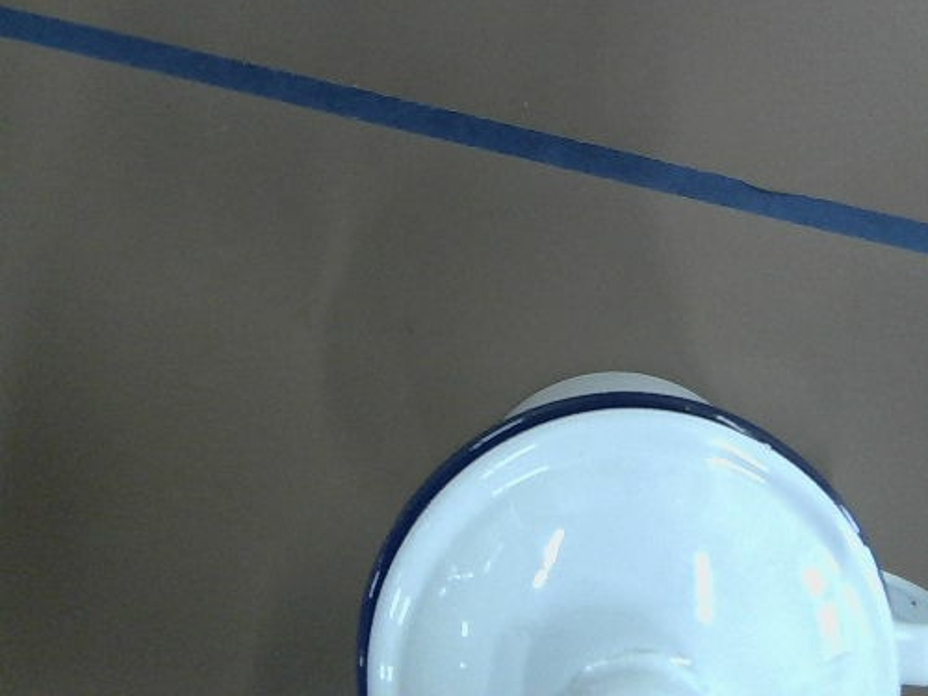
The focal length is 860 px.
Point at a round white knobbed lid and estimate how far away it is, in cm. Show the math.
Pixel: (624, 552)
Edges: (385, 551), (869, 551)
Span in the image = 869 − 385 = 484 px
Actual span ≈ 9.8 cm
Depth = focal length × actual span / span in the image = 860 × 9.8 / 484 = 17.4 cm
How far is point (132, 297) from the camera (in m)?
0.279
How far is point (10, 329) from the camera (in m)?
0.279
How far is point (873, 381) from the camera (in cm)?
27.8
